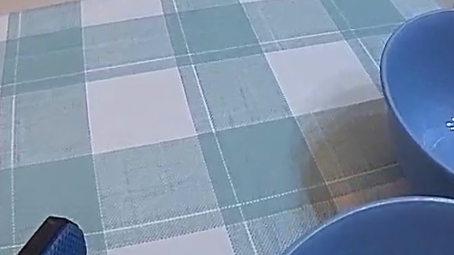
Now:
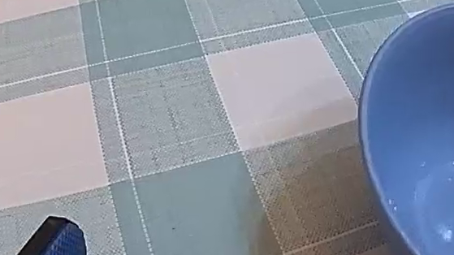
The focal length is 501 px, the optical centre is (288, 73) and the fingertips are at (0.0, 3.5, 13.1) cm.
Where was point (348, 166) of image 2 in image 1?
[374, 127]
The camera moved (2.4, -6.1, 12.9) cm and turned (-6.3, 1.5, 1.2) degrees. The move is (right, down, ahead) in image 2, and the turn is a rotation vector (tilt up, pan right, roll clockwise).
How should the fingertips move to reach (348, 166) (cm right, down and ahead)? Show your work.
In image 1: (374, 127)
Lens distortion: small
Without the rotation = (374, 127) rotated by (6.3, -1.5, -1.2) degrees = (361, 70)
Disparity in y = 70 - 166 = -96 px
Pixels from centre = 70 - 73 = -3 px
Depth = (focal length * move down - pixels from centre * move ahead) / disparity = (501 * (-6.1) - (-3) * 12.9) / (-96) = (-3056.1 - (-38.7)) / (-96) = -3017.4 / (-96) = 31.4 cm
Right of the camera = (x - centre x) * depth / focal length = (348 - 288) * 31.4 / 501 = 3.8 cm
Down from the camera = (y - centre y) * depth / focal length = (166 - 73) * 31.4 / 501 = 5.8 cm
Offset = (right, down, depth) - fingertips = (3.8, 5.8, 31.4) - (0.0, 3.5, 13.1) = (3.8, 2.3, 18.3) cm
Between the fingers? no
